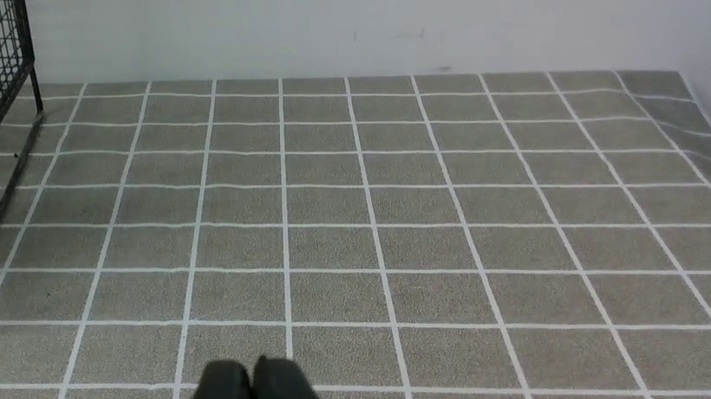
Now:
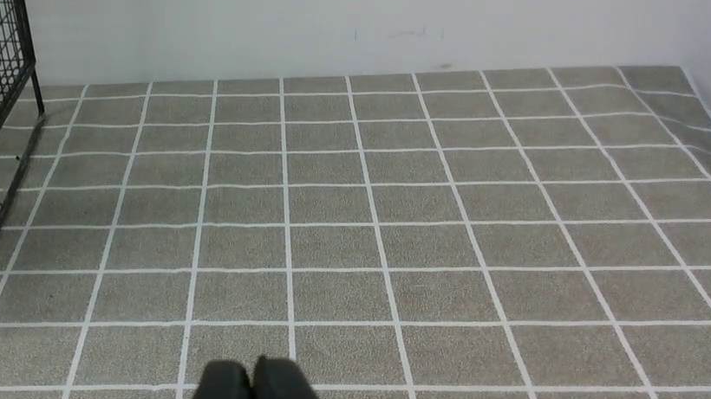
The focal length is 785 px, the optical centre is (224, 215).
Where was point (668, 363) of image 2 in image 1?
[664, 367]
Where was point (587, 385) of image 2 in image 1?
[583, 388]
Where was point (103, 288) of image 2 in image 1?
[101, 287]
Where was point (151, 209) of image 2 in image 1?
[149, 208]
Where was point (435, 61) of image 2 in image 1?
[434, 63]
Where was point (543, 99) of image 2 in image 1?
[541, 103]
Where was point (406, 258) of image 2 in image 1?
[403, 260]
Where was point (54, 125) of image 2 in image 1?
[52, 123]
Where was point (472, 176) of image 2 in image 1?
[470, 179]
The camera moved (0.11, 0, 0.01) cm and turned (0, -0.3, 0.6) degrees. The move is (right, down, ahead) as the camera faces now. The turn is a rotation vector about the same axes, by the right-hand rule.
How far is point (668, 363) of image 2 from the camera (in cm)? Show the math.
In image 1: (664, 367)
Lens distortion: small
Without the rotation = (664, 367) rotated by (0, 0.3, -0.6) degrees = (671, 363)
Disparity in x = 671 - 668 = 3 px, too small to triangulate
Depth ≈ 33.5 cm
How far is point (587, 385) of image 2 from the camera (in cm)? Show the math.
In image 1: (583, 388)
Lens distortion: small
Without the rotation = (583, 388) rotated by (0, 0.3, -0.6) degrees = (590, 385)
Disparity in x = 590 - 587 = 3 px, too small to triangulate
Depth ≈ 32.6 cm
